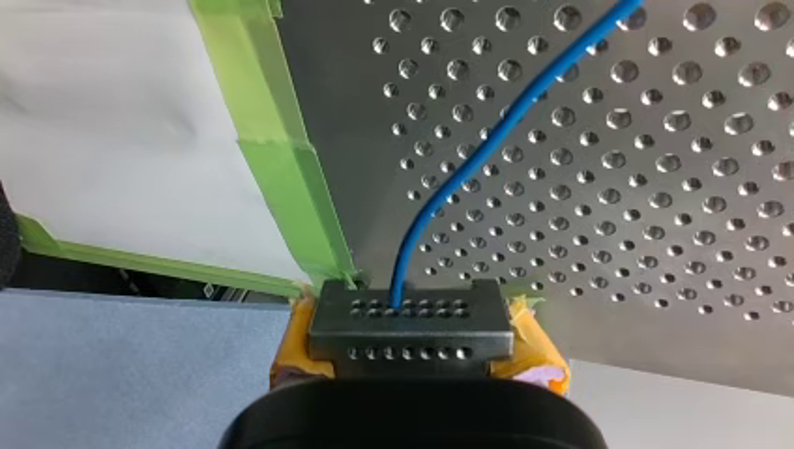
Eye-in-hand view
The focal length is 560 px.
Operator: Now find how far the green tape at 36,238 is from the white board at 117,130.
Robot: 8.4in.
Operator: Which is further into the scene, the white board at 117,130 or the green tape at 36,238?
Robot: The green tape.
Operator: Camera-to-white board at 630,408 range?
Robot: 16.3in.
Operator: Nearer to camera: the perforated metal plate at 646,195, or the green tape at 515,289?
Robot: The perforated metal plate.
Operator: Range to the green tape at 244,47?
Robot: 9.8in.
